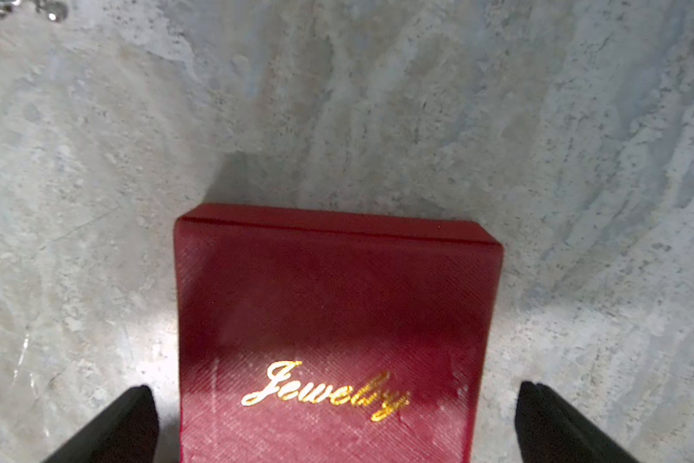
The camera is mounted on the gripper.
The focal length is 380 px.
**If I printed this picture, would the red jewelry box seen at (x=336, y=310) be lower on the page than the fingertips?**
No

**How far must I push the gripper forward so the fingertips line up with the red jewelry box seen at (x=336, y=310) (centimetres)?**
0.6 centimeters

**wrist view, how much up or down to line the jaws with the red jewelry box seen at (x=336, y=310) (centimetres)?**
Up by 2.5 centimeters

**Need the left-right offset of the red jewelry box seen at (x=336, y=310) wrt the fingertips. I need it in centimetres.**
Right by 0.1 centimeters

